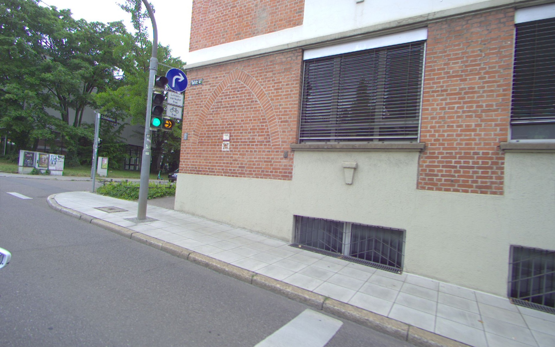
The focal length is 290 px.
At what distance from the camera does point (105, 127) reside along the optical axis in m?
36.2

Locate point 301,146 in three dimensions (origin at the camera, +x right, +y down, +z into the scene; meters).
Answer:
(0.51, -0.75, 6.39)

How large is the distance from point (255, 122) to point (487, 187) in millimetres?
4991

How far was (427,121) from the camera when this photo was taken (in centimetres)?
524

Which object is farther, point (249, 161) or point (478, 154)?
point (249, 161)

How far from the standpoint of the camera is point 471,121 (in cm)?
488

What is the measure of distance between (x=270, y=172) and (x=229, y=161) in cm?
135

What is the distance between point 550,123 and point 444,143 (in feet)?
4.78

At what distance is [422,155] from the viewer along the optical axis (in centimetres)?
524

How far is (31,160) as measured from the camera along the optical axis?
742 inches

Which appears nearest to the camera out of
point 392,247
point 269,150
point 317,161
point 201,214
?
point 392,247

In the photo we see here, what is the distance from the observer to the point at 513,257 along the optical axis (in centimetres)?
469

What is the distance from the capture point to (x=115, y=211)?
25.2 ft

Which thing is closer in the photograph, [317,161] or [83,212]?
[317,161]

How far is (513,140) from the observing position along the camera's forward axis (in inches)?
187

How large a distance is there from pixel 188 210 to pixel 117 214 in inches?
70.6

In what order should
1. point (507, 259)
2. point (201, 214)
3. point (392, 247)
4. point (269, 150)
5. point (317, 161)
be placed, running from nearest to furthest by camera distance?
point (507, 259)
point (392, 247)
point (317, 161)
point (269, 150)
point (201, 214)

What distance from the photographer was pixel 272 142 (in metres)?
6.93

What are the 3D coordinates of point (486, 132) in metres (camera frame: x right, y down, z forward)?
(3.48, -0.79, 4.78)

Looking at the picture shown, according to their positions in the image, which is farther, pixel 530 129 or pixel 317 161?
pixel 317 161

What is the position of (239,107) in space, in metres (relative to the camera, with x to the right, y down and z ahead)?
(-1.03, -1.86, 7.49)

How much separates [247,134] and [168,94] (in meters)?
2.24

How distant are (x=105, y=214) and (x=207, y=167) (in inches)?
109
